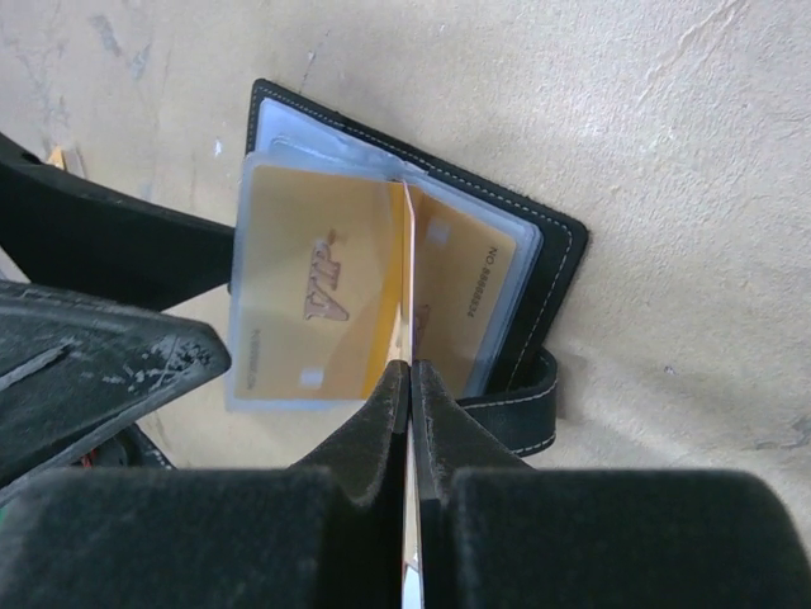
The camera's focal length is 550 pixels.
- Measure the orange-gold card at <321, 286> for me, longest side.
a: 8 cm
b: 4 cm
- a
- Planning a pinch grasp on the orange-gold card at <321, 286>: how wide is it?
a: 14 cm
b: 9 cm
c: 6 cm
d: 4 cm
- c
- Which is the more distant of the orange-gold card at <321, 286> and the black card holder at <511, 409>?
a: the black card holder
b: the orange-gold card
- b
